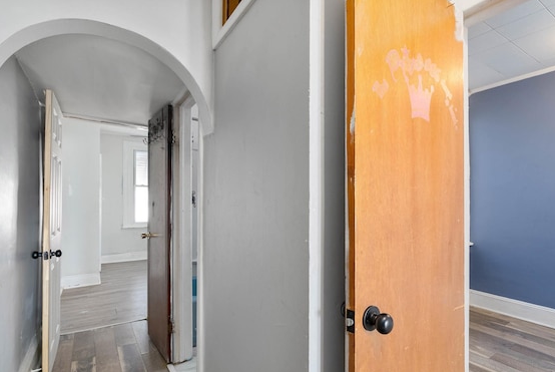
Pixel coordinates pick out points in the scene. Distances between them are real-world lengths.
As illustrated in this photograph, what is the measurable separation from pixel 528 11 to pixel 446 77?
170cm

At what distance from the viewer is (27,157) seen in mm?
2152

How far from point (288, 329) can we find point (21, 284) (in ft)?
6.60

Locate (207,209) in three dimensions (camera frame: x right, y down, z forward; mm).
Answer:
(-404, 137, 1730)

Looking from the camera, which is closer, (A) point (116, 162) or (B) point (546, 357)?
(B) point (546, 357)

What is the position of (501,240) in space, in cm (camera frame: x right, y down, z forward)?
(247, 60, 316)

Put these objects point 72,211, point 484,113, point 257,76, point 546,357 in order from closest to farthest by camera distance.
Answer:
point 257,76
point 546,357
point 484,113
point 72,211

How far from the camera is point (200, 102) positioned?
172cm

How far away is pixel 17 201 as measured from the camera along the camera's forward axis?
1.89 metres

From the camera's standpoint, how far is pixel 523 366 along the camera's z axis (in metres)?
2.17

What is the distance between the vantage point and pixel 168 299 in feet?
7.97

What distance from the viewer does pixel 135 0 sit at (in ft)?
4.81

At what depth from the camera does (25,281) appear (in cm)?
212

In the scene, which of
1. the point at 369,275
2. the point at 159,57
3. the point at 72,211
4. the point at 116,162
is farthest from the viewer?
the point at 116,162

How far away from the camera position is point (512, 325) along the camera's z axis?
9.42ft

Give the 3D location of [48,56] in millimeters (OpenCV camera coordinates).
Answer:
(-1435, -808, 1937)

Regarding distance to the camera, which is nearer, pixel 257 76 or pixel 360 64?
pixel 360 64

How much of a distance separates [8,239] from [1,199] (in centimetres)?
27

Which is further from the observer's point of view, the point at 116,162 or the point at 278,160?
the point at 116,162

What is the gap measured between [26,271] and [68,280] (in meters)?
2.62

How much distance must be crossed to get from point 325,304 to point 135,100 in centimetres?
257

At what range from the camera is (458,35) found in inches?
46.8

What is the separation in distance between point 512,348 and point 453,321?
2.08m
